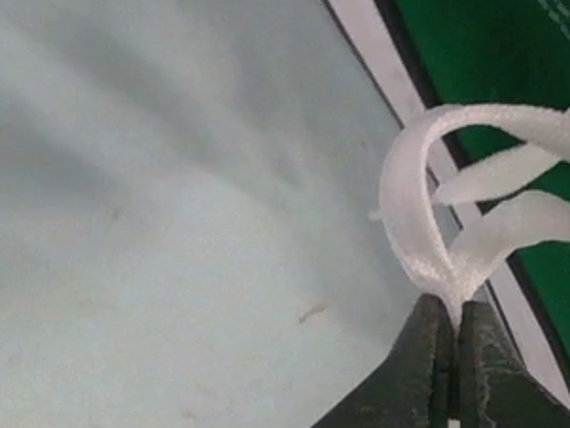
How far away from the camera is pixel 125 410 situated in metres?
0.186

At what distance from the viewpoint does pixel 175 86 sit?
6.80 inches

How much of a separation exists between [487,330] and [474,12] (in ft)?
0.208

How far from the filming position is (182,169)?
17.7 centimetres

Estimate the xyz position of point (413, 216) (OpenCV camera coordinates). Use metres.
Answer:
(0.021, 0.000, 0.131)

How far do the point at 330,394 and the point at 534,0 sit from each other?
0.104 m

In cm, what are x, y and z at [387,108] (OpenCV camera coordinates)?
(2.3, -2.4, 18.4)

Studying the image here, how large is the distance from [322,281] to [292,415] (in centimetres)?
3.3

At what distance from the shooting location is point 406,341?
0.381ft

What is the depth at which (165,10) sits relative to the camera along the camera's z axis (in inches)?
6.63

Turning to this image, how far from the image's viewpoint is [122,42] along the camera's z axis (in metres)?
0.168

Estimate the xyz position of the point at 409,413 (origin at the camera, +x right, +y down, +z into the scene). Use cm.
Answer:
(1.4, 2.2, 9.0)

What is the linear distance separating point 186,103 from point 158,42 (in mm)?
13

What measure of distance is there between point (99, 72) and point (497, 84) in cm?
7.7

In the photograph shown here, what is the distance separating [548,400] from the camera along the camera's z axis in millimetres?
90

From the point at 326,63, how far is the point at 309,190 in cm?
2.8

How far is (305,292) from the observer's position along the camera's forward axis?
0.624 ft

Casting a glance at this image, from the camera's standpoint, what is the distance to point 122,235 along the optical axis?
177 millimetres
